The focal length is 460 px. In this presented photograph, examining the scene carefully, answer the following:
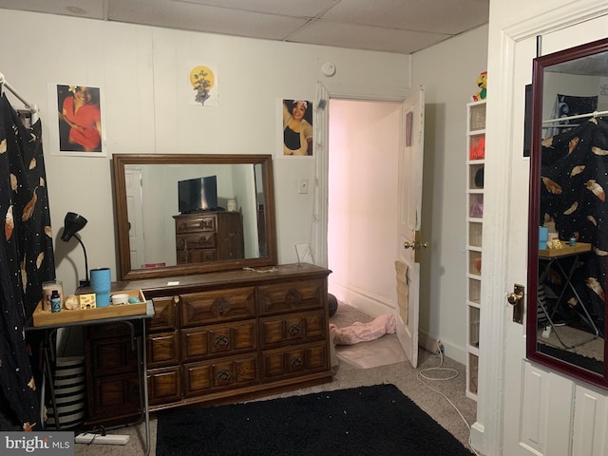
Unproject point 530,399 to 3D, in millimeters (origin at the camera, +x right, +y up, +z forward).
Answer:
(1007, -762, 2051)

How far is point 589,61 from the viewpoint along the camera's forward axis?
5.66 feet

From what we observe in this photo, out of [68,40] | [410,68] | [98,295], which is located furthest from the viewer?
[410,68]

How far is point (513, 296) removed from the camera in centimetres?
206

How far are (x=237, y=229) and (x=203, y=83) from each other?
1.04 m

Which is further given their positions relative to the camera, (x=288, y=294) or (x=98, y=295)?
(x=288, y=294)

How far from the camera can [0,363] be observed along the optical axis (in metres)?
1.70

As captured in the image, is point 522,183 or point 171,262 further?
point 171,262

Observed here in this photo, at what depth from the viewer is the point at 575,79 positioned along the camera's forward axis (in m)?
1.78

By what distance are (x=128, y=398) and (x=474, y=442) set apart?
191 cm

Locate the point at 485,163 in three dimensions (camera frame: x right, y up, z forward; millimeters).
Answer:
(870, 307, 2205)

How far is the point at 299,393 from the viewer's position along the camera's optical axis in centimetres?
303

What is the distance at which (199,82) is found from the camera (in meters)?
3.18

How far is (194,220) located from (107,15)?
1374 millimetres

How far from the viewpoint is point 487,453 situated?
7.50ft

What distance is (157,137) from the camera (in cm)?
310

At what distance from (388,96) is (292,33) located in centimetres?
98

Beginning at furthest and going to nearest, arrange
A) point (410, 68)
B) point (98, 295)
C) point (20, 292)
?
point (410, 68) > point (98, 295) > point (20, 292)

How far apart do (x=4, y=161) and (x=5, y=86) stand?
0.65 m

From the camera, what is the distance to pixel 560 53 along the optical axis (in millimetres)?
1810

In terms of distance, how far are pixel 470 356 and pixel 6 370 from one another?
8.11ft

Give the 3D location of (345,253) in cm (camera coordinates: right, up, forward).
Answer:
(47, -29, 527)

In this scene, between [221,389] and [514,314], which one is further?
[221,389]
